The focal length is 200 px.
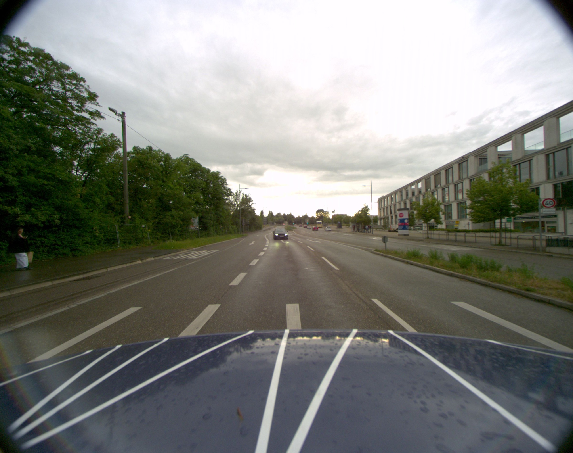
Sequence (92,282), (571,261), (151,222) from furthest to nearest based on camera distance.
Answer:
(151,222)
(571,261)
(92,282)

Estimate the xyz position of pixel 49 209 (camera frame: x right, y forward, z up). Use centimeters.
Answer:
(-1248, 1054, 102)

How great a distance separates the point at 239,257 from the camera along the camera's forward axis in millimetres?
11544

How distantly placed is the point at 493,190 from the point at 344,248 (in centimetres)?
1437

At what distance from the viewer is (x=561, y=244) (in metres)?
11.3

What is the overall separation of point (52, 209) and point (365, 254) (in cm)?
1702

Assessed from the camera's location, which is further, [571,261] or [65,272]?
[571,261]

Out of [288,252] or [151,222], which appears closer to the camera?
[288,252]

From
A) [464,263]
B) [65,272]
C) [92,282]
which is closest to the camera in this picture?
[464,263]

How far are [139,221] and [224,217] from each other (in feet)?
67.5

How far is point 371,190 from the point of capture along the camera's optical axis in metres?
38.4

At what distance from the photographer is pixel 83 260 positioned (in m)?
11.2

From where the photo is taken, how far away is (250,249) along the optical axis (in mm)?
16058

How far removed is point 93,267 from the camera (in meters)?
9.07

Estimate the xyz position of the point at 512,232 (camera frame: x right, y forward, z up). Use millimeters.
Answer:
(23728, 21232, -434)

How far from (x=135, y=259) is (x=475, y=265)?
1534 cm

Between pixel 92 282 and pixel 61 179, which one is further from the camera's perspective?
pixel 61 179

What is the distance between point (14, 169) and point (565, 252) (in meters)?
28.6

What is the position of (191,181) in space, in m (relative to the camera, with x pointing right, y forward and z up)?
(-16.34, 34.03, 7.98)

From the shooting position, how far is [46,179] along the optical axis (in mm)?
10766

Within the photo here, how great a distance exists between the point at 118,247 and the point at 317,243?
15953 millimetres

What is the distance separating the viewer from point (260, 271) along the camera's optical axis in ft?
25.7

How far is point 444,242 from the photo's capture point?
1925 cm
